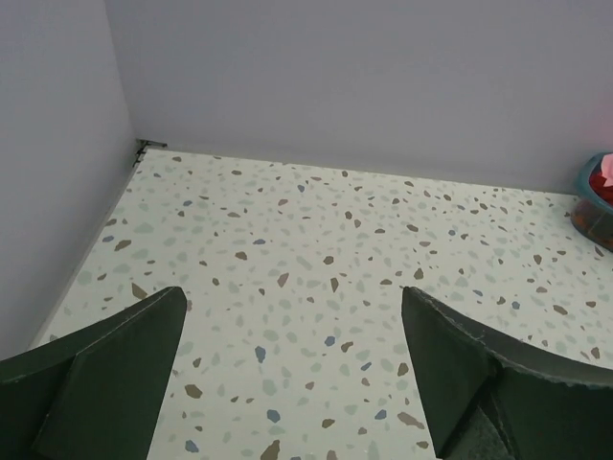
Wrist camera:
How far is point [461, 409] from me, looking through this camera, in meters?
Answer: About 0.092m
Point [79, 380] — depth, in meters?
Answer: About 0.079m
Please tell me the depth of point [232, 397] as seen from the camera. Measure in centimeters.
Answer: About 40.9cm
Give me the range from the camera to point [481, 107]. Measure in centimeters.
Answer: About 69.0cm
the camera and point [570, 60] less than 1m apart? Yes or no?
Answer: Yes
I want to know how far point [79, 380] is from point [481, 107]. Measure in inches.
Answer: About 29.9in
